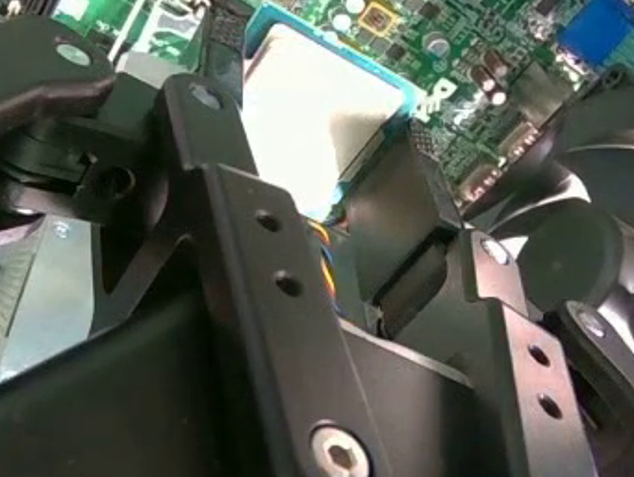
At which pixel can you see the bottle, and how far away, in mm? No bottle in view, so I can't say.
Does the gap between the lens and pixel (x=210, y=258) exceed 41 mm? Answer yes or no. Yes.
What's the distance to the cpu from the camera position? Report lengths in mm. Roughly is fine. About 150 mm.
